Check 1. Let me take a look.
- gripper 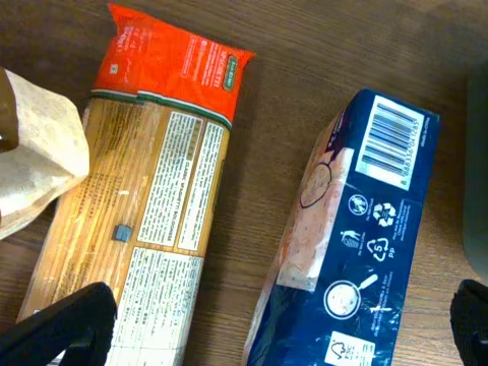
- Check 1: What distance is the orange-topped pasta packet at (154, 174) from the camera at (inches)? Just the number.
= 7.1
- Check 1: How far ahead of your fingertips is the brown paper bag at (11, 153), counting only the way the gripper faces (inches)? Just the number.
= 3.6
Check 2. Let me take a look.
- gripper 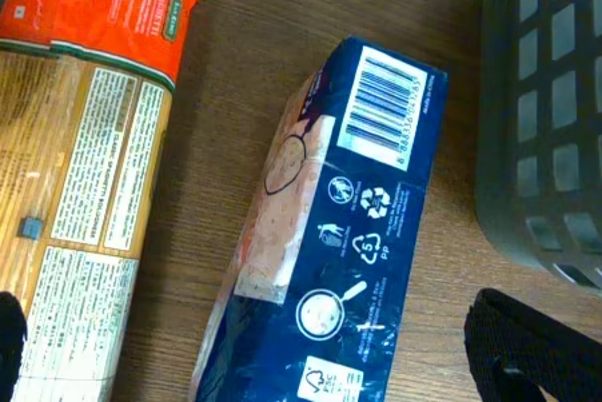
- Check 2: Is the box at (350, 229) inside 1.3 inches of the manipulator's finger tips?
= no
